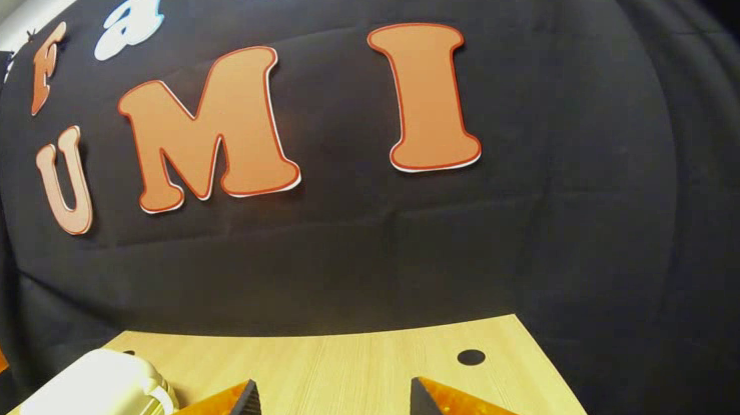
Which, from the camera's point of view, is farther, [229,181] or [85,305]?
[85,305]

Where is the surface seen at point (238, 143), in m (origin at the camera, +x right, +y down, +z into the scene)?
(-0.229, -0.135, 0.532)

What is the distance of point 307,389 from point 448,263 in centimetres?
36.7

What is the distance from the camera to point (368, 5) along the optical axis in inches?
18.70

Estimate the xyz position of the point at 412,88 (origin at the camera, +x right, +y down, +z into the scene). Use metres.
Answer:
(0.077, -0.231, 0.516)

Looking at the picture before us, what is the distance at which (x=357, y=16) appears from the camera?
48.0 centimetres

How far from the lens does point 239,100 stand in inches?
20.12

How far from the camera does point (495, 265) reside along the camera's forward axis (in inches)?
23.41

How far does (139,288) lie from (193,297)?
170mm

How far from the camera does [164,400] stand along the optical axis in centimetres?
29.6

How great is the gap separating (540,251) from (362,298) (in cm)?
37.9

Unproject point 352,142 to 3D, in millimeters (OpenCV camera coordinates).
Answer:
(-27, -126, 539)

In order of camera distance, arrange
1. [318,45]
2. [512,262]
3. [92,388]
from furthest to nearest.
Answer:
[512,262] → [318,45] → [92,388]

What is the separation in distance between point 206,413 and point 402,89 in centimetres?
54.7

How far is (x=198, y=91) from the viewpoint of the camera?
506 mm

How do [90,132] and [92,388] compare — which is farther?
[90,132]

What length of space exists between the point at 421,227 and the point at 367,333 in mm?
281

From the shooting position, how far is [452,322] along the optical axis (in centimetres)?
62.9

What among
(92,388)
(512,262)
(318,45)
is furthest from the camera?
(512,262)

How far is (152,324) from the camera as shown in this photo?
664 mm

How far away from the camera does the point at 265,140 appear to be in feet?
1.743

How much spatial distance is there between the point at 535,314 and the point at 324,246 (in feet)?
1.611

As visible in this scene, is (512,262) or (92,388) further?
(512,262)
